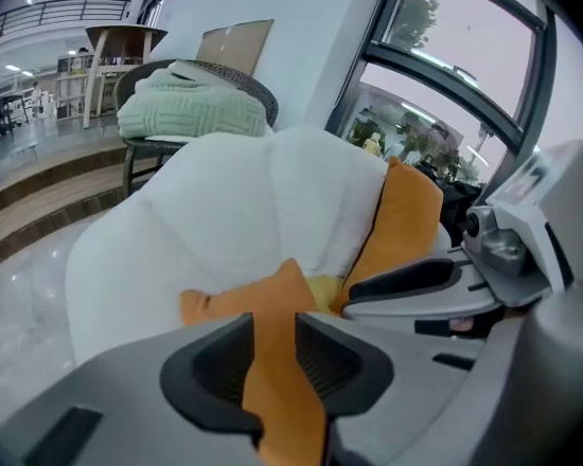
- What's the distance from my viewpoint to the green blanket? Reply in plain English. If something is missing from the image, reply "NOT_FOUND".
- Somewhere near 9.8 inches.
